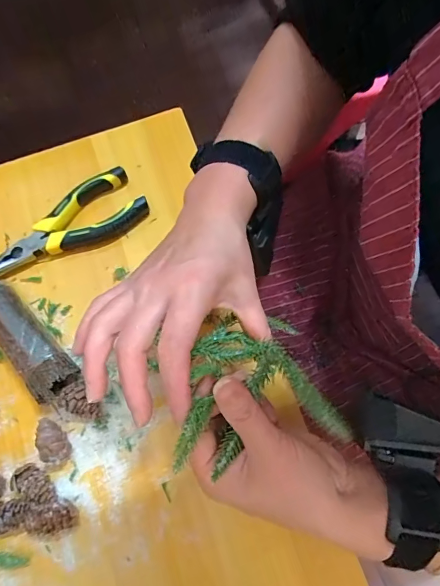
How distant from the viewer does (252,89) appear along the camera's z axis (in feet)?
1.036

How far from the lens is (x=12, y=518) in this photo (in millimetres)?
268

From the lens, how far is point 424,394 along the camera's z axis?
32.8cm

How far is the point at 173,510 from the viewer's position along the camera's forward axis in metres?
0.279

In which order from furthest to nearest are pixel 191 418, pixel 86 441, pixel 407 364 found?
pixel 407 364
pixel 86 441
pixel 191 418

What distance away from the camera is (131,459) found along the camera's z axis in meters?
0.293

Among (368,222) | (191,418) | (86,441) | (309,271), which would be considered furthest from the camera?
(309,271)

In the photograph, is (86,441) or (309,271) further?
(309,271)

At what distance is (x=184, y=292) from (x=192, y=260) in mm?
23

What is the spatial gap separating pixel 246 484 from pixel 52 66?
2.058 feet

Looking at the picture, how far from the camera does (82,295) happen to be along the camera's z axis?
349 millimetres

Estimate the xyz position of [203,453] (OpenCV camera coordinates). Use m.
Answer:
(-0.009, 0.095, 0.223)

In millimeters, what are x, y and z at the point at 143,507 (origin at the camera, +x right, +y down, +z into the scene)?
(-56, 160, 280)

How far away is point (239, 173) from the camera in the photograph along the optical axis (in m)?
0.280

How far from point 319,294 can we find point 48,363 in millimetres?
251

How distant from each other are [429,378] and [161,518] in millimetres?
247

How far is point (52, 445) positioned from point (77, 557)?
0.273 ft

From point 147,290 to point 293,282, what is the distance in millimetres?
197

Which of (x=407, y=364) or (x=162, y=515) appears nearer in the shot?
(x=162, y=515)

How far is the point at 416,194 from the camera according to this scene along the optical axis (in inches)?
8.54

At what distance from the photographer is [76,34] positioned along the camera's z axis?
0.563 m

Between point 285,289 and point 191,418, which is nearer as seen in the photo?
point 191,418

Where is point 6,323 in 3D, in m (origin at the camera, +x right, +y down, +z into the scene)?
(-0.167, 0.025, 0.313)
